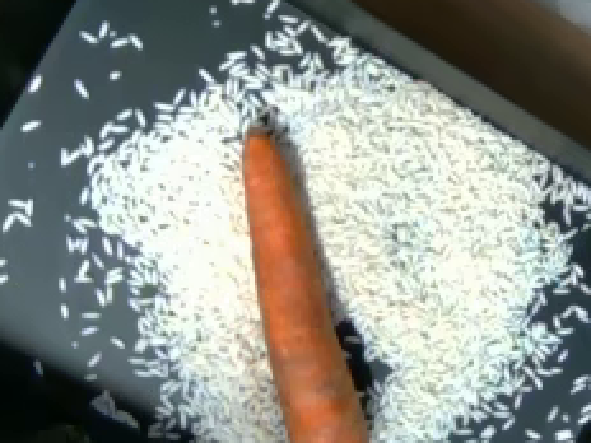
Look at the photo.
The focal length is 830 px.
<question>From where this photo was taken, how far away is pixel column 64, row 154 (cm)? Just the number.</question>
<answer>31.9</answer>
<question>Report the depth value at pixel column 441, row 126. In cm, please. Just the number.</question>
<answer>30.9</answer>
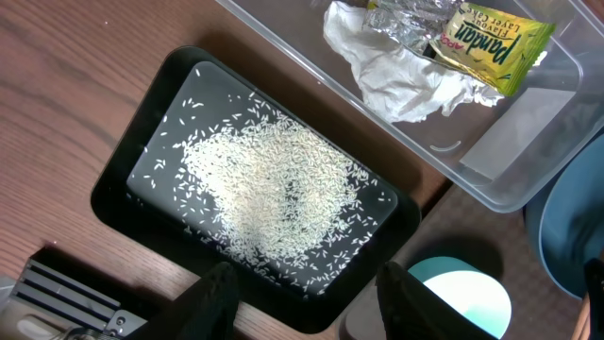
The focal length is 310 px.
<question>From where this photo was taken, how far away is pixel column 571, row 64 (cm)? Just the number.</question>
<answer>23.1</answer>
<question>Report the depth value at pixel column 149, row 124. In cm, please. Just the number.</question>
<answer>29.2</answer>
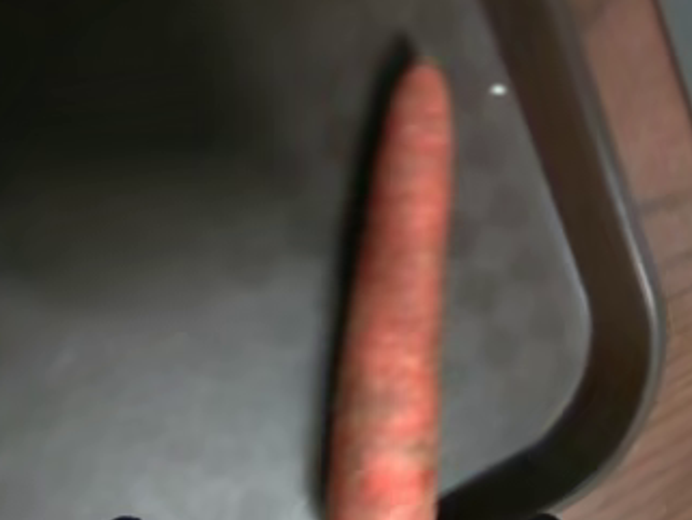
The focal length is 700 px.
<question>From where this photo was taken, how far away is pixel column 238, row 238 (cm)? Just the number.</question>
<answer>17.3</answer>
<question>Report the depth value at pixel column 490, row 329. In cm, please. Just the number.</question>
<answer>19.3</answer>
